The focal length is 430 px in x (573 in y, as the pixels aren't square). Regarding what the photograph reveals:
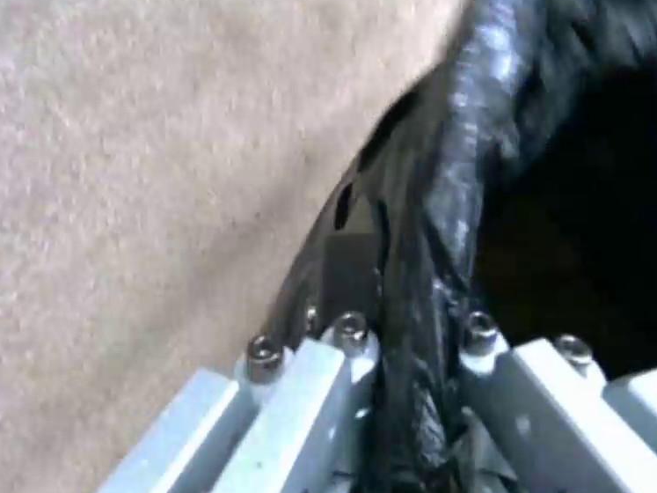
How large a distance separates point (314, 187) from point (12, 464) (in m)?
0.239

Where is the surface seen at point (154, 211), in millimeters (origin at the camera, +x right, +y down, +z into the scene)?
(-121, -18, 305)

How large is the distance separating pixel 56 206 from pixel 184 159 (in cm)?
8.3

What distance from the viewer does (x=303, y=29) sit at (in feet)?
1.252

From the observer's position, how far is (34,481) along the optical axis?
0.843 feet

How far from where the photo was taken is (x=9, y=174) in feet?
0.891

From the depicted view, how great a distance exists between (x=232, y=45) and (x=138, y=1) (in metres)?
0.071

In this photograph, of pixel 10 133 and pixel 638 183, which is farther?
pixel 10 133

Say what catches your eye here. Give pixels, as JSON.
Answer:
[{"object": "trash bin", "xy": [454, 172]}, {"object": "crinkly black bag liner", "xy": [489, 86]}]

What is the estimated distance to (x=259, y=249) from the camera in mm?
336

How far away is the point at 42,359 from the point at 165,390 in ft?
0.236

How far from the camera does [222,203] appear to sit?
0.327 m

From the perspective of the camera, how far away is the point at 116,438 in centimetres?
27.8

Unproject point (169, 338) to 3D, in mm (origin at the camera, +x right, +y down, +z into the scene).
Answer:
(-107, 47, 298)

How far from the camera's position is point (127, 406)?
0.282 metres

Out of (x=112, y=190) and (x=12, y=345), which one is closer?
(x=12, y=345)

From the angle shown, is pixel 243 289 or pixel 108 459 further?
pixel 243 289

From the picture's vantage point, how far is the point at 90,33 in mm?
304
